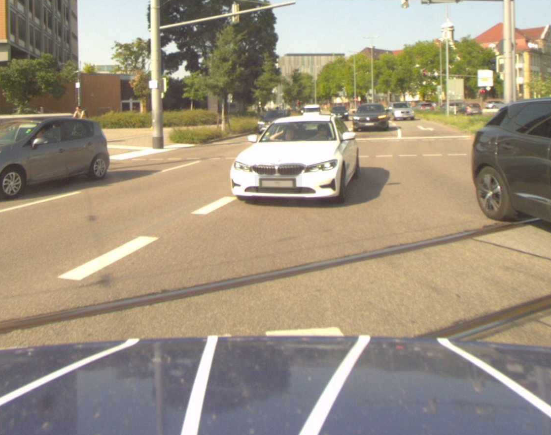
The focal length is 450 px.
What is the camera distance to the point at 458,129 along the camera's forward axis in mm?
26383

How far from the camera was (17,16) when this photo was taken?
1425 inches

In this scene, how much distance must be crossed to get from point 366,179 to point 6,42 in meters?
36.1

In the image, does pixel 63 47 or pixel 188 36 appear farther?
pixel 188 36

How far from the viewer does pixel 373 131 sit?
28.1 metres

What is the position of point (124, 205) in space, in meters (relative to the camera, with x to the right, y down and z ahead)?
(-2.86, -0.20, 8.33)

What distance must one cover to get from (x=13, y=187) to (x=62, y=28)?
61.5 meters

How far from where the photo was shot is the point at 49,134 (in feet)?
31.3

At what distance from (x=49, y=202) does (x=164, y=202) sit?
7.80 feet

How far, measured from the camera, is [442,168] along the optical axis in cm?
1265

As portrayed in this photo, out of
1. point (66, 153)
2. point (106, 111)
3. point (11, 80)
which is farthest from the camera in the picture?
point (106, 111)

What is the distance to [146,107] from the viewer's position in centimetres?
4279

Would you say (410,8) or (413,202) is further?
(410,8)

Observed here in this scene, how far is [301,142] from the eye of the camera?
9975 millimetres

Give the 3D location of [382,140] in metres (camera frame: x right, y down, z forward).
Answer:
(4.90, -3.67, 21.66)

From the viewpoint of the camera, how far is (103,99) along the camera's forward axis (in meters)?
41.0

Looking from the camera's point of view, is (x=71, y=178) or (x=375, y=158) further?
(x=375, y=158)

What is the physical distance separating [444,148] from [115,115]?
1079 inches

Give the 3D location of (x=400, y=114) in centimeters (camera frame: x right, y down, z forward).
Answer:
(1124, -944, 4187)

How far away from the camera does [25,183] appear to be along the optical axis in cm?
856

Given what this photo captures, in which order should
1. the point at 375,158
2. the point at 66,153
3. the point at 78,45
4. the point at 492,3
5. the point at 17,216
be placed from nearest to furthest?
the point at 17,216
the point at 66,153
the point at 375,158
the point at 492,3
the point at 78,45

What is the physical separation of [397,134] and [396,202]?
58.4 feet

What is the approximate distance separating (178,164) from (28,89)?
29088 millimetres
